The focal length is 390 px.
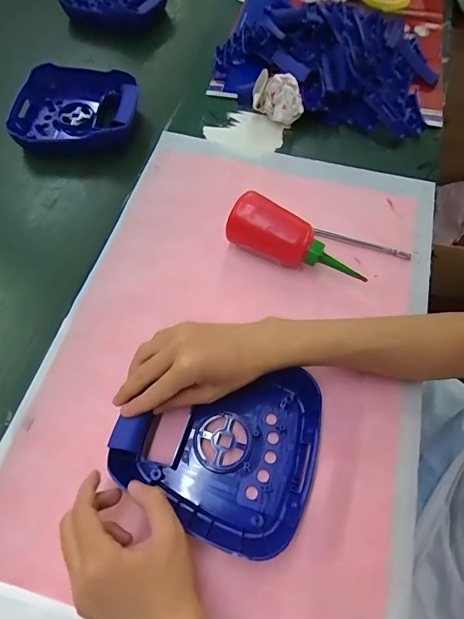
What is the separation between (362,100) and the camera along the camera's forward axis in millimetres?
594

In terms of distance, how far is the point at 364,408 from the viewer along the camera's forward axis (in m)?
0.413

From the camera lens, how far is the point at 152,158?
1.853 ft

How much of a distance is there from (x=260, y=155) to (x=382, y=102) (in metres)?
0.206

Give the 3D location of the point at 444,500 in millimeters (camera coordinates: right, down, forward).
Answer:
(257, 232, 476)

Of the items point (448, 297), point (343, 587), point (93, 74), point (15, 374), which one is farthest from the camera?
point (448, 297)

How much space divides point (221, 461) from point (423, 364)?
8.76 inches

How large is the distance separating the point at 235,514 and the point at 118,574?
0.394ft

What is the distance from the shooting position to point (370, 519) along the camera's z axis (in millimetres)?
355

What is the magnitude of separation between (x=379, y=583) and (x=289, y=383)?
18.5 cm

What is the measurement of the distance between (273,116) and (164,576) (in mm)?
589

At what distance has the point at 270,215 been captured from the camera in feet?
1.497

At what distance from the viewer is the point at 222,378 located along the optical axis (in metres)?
0.350

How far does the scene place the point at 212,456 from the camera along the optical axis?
0.379 metres

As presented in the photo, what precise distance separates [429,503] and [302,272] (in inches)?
12.62

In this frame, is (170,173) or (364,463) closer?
(364,463)

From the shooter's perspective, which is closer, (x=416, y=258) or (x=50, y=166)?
(x=416, y=258)

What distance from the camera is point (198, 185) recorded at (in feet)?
1.777

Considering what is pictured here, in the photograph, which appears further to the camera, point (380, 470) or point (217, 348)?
point (380, 470)

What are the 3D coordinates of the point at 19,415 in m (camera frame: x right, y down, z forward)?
(-0.217, 0.108, 0.400)

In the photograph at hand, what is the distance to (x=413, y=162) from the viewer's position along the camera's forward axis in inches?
22.89

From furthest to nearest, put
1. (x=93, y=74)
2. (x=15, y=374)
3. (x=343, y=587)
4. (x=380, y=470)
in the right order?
(x=93, y=74) → (x=15, y=374) → (x=380, y=470) → (x=343, y=587)

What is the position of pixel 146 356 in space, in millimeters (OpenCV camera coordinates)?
(-81, 44, 371)
